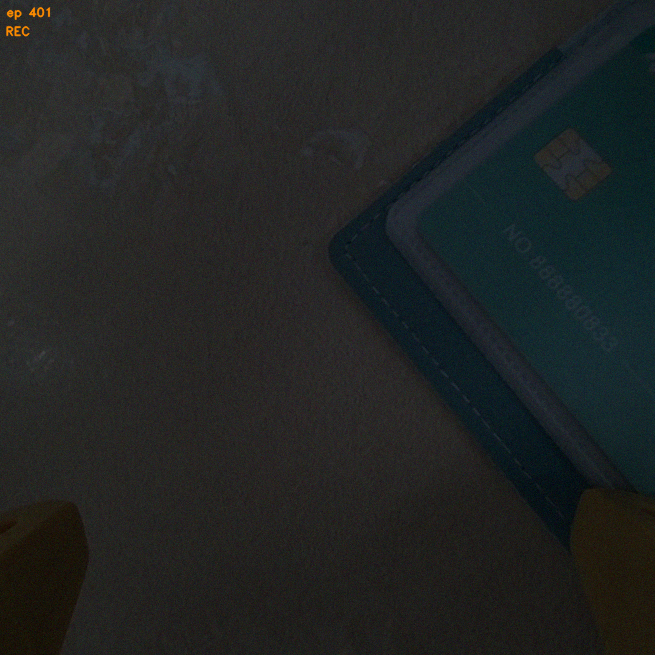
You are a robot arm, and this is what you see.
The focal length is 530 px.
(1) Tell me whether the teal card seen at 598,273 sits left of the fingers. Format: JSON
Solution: {"result": false}
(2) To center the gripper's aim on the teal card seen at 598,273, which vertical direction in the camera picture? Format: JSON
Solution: {"result": "up"}
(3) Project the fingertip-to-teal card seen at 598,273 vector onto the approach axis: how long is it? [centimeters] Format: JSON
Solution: {"result_cm": 1.7}
